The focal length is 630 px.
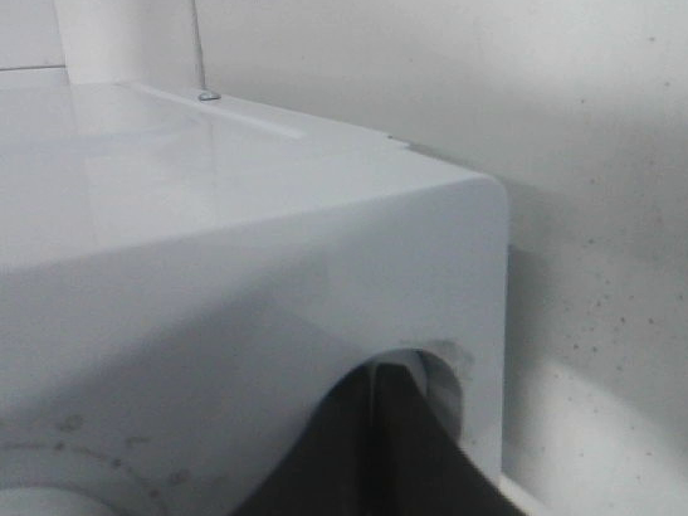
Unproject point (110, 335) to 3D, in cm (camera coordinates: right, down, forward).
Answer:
(-3.2, 1.1, 8.9)

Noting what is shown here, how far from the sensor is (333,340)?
10.7 cm

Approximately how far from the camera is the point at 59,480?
0.088 m

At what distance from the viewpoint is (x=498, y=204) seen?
0.397ft

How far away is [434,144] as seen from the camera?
0.168 metres

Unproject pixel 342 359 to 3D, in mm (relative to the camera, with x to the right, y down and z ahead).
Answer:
(0, 18, 109)

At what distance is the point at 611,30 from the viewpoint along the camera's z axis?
11.3cm

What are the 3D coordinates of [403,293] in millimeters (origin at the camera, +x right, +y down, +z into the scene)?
(11, 6, 113)

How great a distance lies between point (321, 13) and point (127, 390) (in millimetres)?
156

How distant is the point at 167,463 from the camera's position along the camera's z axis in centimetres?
9.5

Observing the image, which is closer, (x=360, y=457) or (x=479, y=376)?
(x=360, y=457)

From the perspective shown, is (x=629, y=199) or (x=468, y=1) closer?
(x=629, y=199)

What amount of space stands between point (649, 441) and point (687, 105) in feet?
0.215

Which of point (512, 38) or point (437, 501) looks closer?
point (437, 501)

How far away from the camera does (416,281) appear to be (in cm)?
11.4

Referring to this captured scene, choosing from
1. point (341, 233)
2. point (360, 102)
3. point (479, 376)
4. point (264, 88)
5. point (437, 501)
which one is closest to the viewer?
point (437, 501)

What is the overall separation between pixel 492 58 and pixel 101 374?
10.5 centimetres

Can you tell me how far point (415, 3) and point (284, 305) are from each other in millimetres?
100

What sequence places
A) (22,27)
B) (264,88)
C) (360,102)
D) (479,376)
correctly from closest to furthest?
(479,376) < (360,102) < (264,88) < (22,27)

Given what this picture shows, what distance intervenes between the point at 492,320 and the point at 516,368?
34 mm

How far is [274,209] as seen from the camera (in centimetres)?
10.3

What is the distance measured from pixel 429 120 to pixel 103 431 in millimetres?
114

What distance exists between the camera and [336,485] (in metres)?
0.078
